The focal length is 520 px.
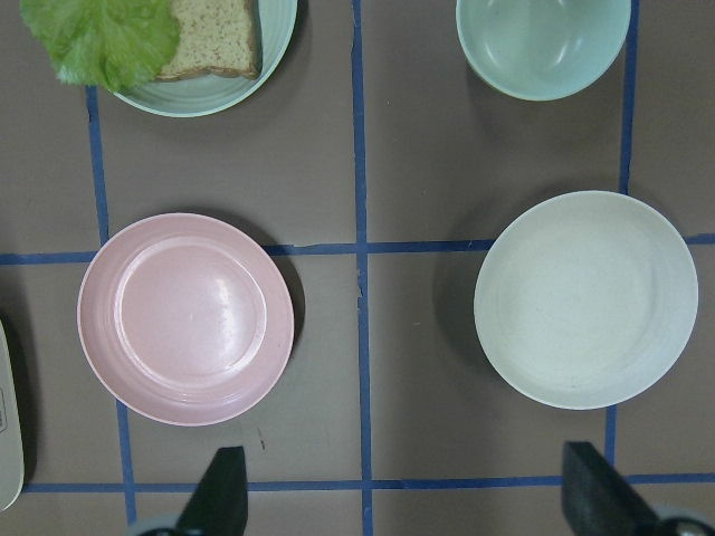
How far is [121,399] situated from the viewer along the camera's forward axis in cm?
48.7

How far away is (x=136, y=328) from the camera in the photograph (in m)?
0.50

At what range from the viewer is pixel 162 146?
47.5 cm

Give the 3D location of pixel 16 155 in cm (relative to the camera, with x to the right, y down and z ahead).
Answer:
(-32.2, -10.4, 47.8)

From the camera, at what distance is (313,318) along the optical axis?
497mm

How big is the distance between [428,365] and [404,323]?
0.05 m

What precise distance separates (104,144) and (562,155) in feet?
1.38

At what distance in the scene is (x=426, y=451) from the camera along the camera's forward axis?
0.52 meters

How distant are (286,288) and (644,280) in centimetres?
33.2

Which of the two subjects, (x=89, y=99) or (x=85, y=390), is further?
(x=85, y=390)

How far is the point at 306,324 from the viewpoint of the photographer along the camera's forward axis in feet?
1.64

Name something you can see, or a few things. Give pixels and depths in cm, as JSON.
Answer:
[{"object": "pink plate", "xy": [187, 318], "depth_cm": 49.7}, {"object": "cream plate", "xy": [587, 297], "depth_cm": 48.4}]

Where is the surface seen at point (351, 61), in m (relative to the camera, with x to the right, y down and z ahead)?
(-0.010, -0.183, 0.461)

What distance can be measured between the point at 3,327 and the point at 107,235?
0.467ft

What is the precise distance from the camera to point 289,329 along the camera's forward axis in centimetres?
48.3

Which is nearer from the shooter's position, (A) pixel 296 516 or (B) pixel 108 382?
(B) pixel 108 382

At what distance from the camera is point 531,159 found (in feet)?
1.55

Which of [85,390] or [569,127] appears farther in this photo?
[85,390]
